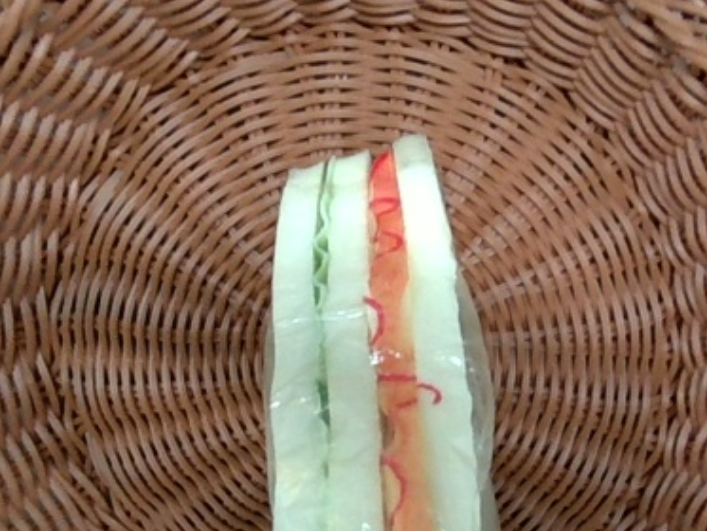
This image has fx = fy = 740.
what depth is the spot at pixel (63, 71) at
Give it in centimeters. 23.5cm
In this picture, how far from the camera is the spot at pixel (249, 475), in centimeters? 26.6cm
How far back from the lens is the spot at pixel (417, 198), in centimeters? 19.9cm
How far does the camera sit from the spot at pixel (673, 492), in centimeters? 23.6cm
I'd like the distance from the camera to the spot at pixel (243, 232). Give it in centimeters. 25.6cm
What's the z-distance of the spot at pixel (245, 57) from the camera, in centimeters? 25.5cm
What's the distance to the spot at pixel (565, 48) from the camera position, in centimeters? 22.5cm
